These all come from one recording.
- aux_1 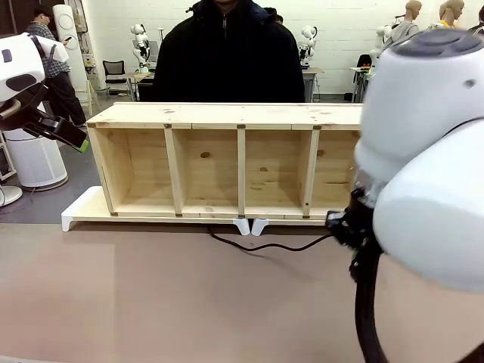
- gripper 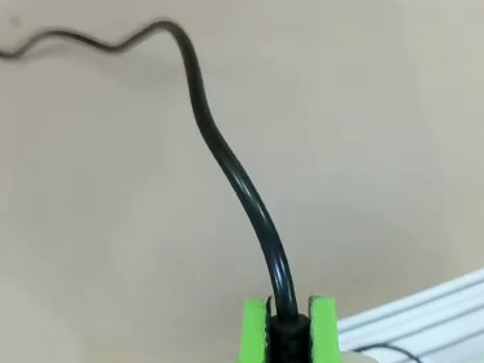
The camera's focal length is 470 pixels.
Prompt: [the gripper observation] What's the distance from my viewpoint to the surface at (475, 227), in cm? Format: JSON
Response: {"estimate_cm": 35}

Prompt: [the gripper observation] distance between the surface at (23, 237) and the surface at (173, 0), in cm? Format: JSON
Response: {"estimate_cm": 25}

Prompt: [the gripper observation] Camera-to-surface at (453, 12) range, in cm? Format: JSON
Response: {"estimate_cm": 36}

